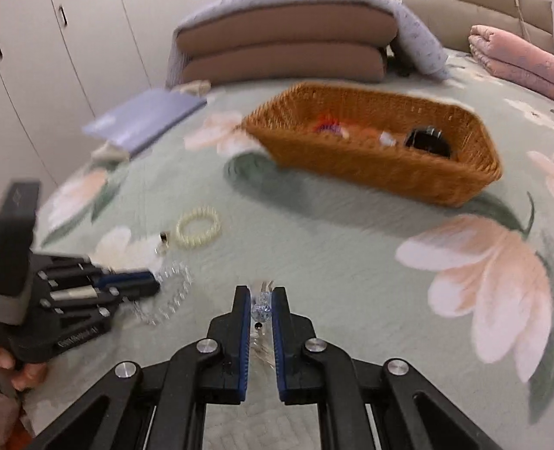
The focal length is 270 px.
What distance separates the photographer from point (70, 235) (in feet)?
1.02

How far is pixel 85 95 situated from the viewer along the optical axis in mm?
943

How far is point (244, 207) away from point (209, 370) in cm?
22.5

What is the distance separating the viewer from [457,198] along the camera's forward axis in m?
0.22

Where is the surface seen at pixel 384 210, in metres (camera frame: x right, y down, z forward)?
(0.109, -0.014, 0.252)

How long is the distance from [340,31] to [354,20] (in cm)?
5.0

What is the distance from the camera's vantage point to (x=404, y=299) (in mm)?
183

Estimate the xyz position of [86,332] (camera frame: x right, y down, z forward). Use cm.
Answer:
(-13.5, 7.8, 14.2)

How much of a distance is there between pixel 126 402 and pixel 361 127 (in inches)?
16.15

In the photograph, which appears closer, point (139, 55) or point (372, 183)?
point (372, 183)

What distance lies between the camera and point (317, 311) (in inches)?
7.45

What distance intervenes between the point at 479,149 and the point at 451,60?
1068 millimetres

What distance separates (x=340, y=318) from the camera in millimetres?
183

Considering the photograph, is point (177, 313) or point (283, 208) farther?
point (283, 208)

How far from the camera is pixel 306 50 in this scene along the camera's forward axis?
57.7 centimetres

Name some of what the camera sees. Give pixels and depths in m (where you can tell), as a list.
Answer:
- basket (383, 155): 0.220 m
- crystal bead strand (262, 309)

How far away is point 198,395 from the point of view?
64mm

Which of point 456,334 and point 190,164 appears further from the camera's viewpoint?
point 190,164
